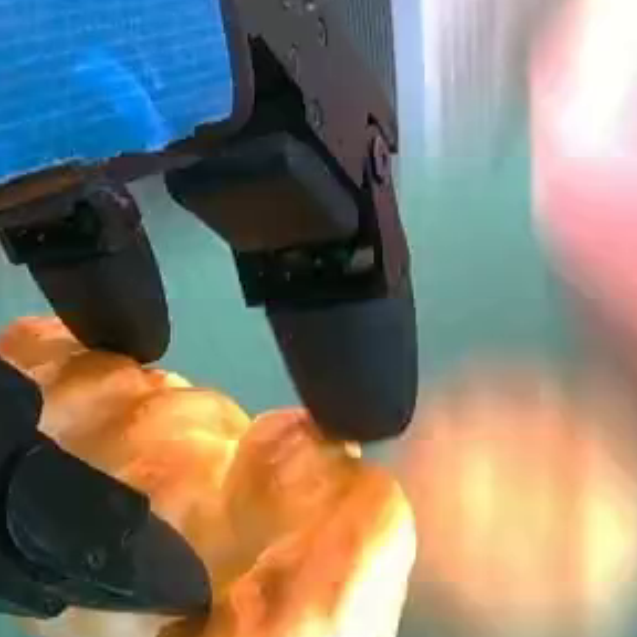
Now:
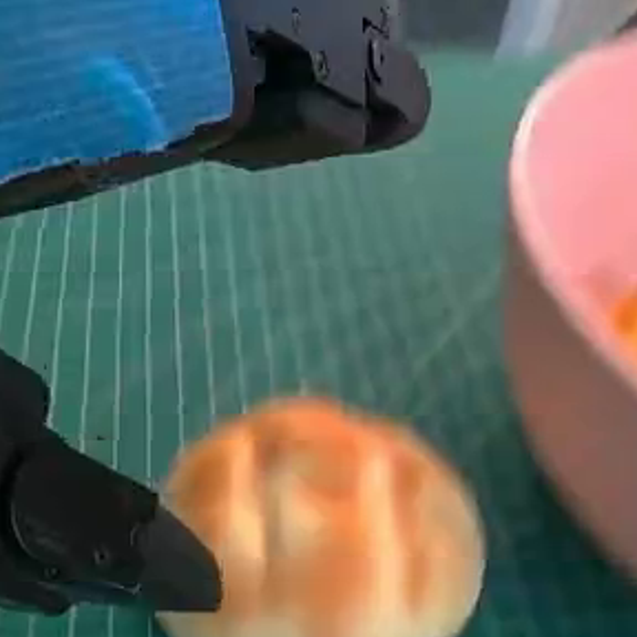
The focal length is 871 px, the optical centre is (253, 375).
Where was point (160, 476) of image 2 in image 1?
hidden
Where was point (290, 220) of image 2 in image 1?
hidden
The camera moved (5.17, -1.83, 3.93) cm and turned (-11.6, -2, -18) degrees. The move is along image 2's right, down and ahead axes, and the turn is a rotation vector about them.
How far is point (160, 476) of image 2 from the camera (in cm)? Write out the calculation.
Same point in image 1: hidden, so can't triangulate
Estimated depth ≈ 24.8 cm
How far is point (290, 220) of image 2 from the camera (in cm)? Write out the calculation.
Same point in image 1: hidden, so can't triangulate
Estimated depth ≈ 33.4 cm
